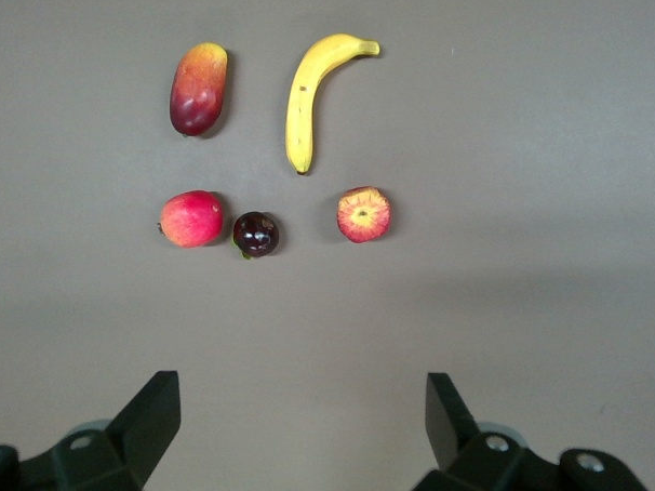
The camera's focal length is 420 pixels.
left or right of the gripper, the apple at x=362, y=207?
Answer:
My answer: right.
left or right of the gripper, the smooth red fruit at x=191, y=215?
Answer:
My answer: left.
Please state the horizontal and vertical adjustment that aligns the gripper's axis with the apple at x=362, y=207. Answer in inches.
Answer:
Move the gripper 2.0 in right and 2.6 in up.
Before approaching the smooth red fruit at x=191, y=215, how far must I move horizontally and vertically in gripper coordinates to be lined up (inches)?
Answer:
You'd move 6.5 in left and 2.2 in up.
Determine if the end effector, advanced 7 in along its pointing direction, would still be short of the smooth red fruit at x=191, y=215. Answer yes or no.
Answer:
Yes.
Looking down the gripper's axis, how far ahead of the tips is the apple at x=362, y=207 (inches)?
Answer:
It's 14.0 in.
